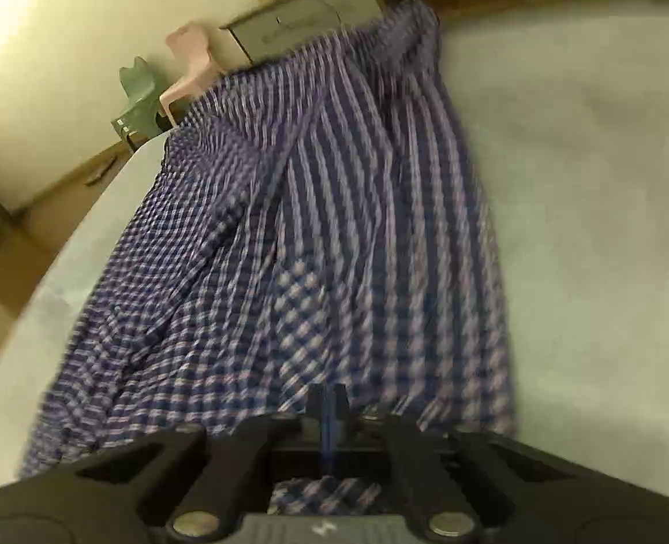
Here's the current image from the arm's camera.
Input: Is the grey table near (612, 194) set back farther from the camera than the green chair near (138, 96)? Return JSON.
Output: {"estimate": false}
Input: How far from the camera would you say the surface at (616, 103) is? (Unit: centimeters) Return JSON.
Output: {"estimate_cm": 19.3}
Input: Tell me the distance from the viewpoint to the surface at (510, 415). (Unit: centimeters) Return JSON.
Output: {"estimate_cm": 12.6}
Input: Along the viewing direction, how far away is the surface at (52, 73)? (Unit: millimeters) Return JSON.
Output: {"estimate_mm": 2199}
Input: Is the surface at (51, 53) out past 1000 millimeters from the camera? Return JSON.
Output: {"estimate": true}
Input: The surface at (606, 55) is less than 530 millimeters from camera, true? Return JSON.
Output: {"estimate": true}
